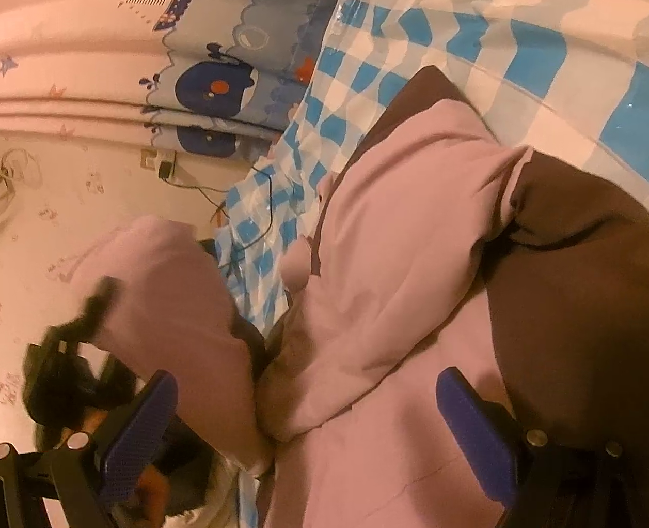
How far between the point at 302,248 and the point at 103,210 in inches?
46.50

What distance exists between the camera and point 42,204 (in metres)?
1.031

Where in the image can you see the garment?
[382, 300]

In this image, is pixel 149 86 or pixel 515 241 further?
pixel 149 86

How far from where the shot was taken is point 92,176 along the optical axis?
1.068m

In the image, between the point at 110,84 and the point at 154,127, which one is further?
the point at 154,127

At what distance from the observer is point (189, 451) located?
457 mm

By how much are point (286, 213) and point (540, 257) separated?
643 millimetres

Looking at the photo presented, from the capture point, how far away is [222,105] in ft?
2.718

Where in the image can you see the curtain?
(47,41)

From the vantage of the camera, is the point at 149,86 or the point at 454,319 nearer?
the point at 454,319

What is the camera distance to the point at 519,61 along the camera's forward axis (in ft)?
0.572

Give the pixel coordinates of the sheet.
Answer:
[537,41]

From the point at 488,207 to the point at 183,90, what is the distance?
3.121 feet

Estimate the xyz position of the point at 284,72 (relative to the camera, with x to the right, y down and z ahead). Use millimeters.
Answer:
(-104, -549, 792)

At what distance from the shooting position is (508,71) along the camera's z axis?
19.0cm

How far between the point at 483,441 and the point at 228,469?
550 mm

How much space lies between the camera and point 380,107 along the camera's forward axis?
1.361 ft

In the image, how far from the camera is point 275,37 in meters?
0.714

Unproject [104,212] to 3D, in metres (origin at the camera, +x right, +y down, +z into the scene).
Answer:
(-0.952, -0.240, 1.146)
